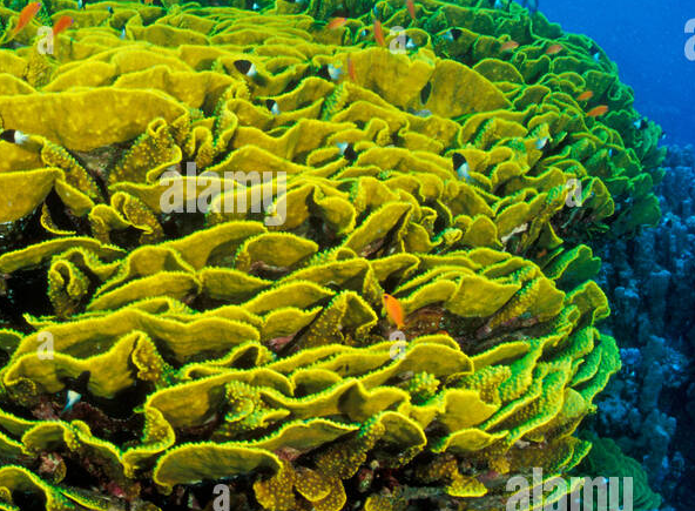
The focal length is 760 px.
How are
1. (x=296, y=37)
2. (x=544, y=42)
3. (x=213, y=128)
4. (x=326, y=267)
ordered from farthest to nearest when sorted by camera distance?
(x=544, y=42) → (x=296, y=37) → (x=213, y=128) → (x=326, y=267)

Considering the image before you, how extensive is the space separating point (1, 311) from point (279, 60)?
1710 millimetres

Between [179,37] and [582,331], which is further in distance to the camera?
[179,37]

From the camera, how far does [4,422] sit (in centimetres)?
200

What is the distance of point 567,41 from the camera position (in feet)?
19.3

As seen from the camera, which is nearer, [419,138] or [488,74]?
[419,138]

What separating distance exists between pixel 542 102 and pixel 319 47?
4.11 feet

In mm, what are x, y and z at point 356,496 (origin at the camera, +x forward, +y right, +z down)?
(2499, 16, 777)

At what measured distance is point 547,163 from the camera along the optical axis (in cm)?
370

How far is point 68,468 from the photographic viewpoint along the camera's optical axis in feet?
7.08

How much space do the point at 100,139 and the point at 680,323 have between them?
578 centimetres

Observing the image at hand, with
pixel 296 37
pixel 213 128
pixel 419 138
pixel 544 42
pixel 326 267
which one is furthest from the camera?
pixel 544 42

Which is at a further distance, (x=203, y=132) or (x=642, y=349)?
(x=642, y=349)

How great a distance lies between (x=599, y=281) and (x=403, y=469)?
3.61 meters

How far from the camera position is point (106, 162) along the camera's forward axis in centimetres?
259

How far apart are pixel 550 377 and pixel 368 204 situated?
0.79 meters

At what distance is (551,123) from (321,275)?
208cm

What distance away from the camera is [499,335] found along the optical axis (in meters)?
2.83

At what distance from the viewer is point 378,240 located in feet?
8.63

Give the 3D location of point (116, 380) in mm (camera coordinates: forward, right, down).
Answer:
(2094, -660, 356)

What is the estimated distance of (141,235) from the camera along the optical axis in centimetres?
246

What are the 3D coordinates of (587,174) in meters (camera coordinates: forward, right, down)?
(3.78, 1.09, -0.38)

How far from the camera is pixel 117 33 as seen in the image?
12.0 feet
